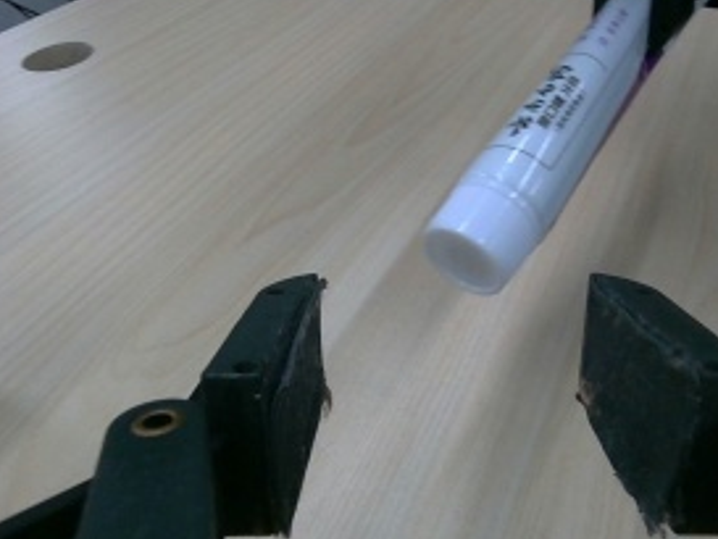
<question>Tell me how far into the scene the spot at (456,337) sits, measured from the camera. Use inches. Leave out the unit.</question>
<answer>8.5</answer>
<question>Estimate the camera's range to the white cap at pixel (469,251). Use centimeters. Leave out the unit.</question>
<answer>14.1</answer>
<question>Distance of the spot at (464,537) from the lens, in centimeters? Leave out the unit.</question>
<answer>16.4</answer>
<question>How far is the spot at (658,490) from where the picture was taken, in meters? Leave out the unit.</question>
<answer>0.073</answer>
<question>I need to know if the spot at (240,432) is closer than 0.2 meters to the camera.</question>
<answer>yes</answer>
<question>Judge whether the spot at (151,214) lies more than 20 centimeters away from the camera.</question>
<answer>yes</answer>
